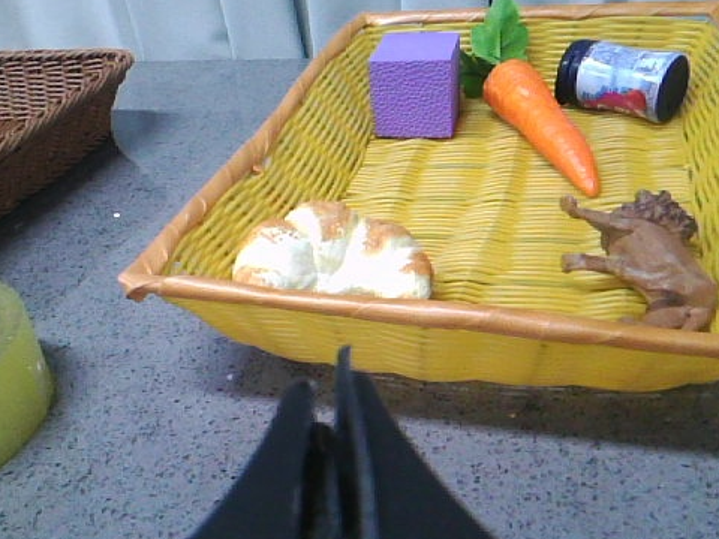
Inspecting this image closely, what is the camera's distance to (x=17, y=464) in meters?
0.334

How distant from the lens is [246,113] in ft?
2.185

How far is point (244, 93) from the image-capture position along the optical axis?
70.7cm

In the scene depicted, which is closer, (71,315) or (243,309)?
(243,309)

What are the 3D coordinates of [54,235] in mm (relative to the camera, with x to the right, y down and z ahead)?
(-213, -23, 505)

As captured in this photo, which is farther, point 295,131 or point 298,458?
point 295,131

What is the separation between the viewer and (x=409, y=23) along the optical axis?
1.921ft

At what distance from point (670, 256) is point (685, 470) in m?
0.101

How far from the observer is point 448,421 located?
1.095 ft

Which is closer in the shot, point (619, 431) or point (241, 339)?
point (619, 431)

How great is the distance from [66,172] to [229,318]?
333mm

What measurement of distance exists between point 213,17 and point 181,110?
15.6cm

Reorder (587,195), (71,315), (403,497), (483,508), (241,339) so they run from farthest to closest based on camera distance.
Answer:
(587,195) → (71,315) → (241,339) → (483,508) → (403,497)

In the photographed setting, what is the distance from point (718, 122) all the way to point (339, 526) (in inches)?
17.38

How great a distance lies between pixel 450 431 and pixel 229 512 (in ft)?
0.853

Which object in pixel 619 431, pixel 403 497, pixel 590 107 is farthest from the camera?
pixel 590 107

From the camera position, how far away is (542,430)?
0.326 meters

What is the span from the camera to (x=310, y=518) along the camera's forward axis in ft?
0.267

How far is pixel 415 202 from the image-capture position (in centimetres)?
48.3

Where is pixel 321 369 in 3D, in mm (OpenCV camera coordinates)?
(-19, 49, 369)

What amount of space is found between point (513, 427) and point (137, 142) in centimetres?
43.6

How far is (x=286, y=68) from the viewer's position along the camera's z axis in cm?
75.9

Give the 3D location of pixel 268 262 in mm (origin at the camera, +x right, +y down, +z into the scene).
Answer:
(-43, -3, 347)
